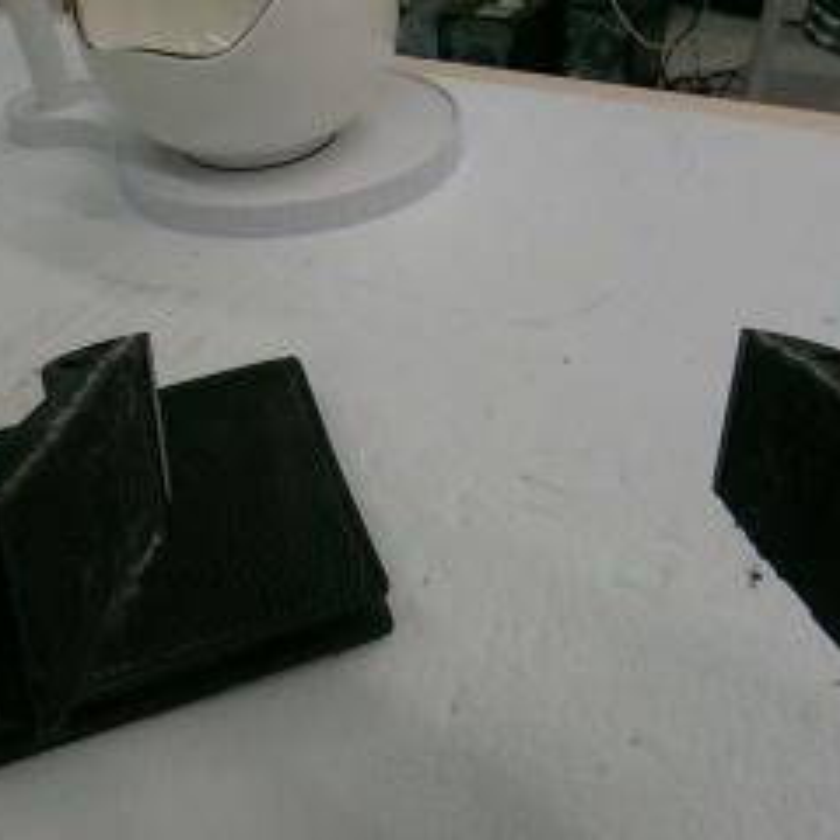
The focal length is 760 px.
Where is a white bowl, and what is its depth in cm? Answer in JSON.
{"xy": [239, 78], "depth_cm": 28.4}
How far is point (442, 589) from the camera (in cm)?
18.6
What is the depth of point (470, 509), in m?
0.20
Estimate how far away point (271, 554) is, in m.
0.18
